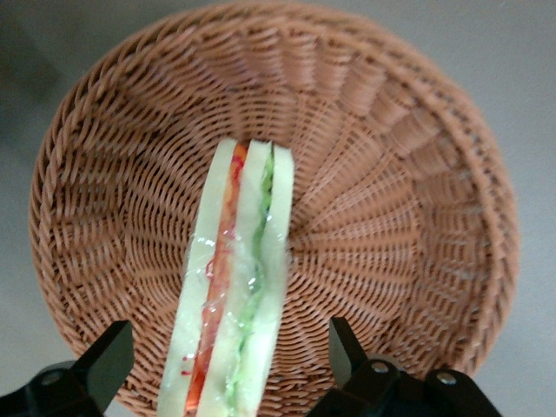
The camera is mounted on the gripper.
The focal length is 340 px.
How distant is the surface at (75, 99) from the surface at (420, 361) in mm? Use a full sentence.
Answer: A string stretched from the surface at (420, 361) to the surface at (75, 99) would measure 267 mm.
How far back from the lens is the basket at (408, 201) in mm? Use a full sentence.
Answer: The camera is separated from the basket at (408, 201) by 223 mm.
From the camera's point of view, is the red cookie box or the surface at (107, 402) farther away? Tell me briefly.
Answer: I can't spot any red cookie box.
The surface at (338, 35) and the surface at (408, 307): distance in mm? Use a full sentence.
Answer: A straight line from the surface at (338, 35) to the surface at (408, 307) would be 184 mm long.
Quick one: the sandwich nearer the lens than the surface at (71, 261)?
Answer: Yes.
